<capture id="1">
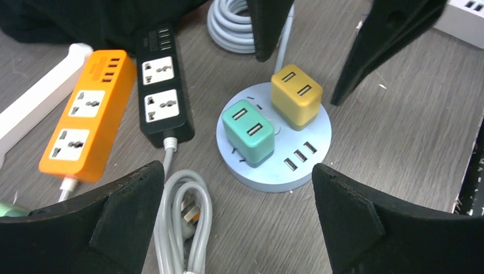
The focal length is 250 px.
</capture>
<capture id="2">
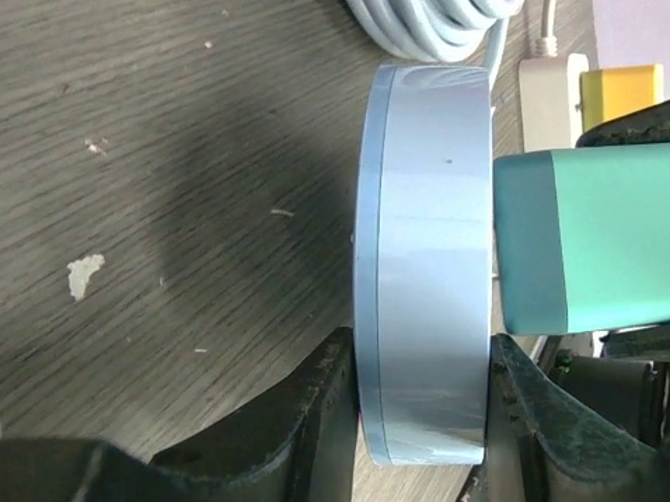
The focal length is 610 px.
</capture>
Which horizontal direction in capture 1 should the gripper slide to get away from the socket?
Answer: right
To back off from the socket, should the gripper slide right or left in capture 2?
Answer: left
